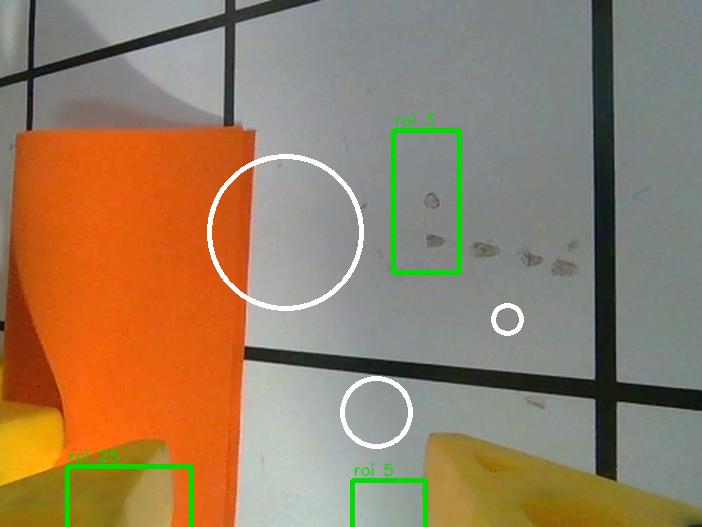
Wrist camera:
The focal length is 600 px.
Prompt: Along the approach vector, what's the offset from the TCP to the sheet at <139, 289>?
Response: 10 centimeters.

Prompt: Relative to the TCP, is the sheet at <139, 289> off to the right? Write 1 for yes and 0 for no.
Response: 0

